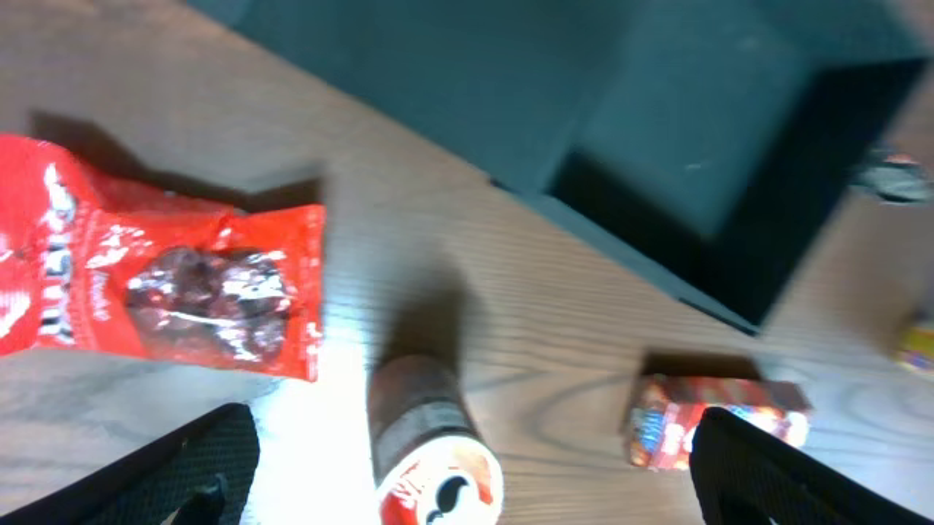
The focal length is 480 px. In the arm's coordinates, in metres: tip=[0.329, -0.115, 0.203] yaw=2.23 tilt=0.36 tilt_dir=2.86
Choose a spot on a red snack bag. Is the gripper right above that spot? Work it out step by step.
Red snack bag: pixel (151, 276)
Spot straight below the gripper: (368, 235)
Offset right in the picture ≈ -0.109 m
Offset up in the picture ≈ -0.009 m
Picture right, in the arm's axes = (cos(yaw), sin(yaw)) = (cos(2.23), sin(2.23)) = (-0.612, 0.790)
Picture up, in the arm's axes = (-sin(yaw), cos(yaw)) = (-0.790, -0.612)
Move = offset right × picture right + offset up × picture up = -0.109 × (-0.612, 0.790) + (-0.009) × (-0.790, -0.612) = (0.074, -0.081) m
New position = tip + move = (0.329, -0.115) + (0.074, -0.081) = (0.403, -0.196) m
Length of the move = √(0.074² + (-0.081)²) = 0.110 m
Lined up (within 0.02 m)? 0.110 ≥ 0.02, so no
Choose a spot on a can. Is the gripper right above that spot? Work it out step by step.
Can: pixel (435, 465)
Spot straight below the gripper: (368, 235)
Offset right in the picture ≈ 0.024 m
Offset up in the picture ≈ -0.113 m
Picture right, in the arm's axes = (cos(yaw), sin(yaw)) = (cos(2.23), sin(2.23)) = (-0.612, 0.790)
Picture up, in the arm's axes = (-sin(yaw), cos(yaw)) = (-0.790, -0.612)
Move = offset right × picture right + offset up × picture up = 0.024 × (-0.612, 0.790) + (-0.113) × (-0.790, -0.612) = (0.075, 0.088) m
New position = tip + move = (0.329, -0.115) + (0.075, 0.088) = (0.404, -0.027) m
Length of the move = √(0.075² + 0.088²) = 0.116 m
Lined up (within 0.02 m)? 0.116 ≥ 0.02, so no
